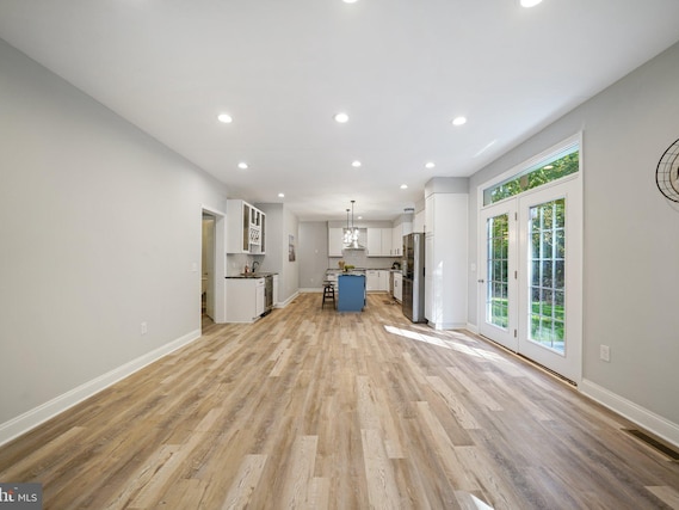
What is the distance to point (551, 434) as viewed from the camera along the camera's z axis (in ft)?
6.40

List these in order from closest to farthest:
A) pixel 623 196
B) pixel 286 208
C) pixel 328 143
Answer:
pixel 623 196, pixel 328 143, pixel 286 208

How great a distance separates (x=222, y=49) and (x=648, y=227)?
3.30 metres

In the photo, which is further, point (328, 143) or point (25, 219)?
point (328, 143)

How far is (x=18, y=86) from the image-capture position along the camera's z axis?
198 centimetres

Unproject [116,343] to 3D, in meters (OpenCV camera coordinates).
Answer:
(-2.22, 0.88, 2.82)

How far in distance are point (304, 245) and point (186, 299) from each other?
6.47 meters

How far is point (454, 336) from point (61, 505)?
14.6 ft

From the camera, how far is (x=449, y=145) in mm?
3588

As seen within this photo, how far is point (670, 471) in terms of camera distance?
63.0 inches

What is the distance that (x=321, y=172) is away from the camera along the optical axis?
15.5 ft

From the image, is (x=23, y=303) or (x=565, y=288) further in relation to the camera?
(x=565, y=288)

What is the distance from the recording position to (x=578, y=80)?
2.28 meters

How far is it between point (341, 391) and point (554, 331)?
236 centimetres

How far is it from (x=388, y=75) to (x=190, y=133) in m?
2.33

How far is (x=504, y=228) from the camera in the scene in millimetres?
3953

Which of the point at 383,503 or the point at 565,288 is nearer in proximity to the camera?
the point at 383,503

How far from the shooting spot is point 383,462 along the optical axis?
1.66 meters

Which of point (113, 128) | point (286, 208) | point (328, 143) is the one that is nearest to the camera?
point (113, 128)

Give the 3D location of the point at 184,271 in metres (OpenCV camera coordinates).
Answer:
(-2.22, 0.24, 4.06)

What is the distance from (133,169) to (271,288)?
4064mm

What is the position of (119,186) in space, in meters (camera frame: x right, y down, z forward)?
(-2.22, -0.69, 2.87)

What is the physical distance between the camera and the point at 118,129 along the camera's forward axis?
9.34 ft
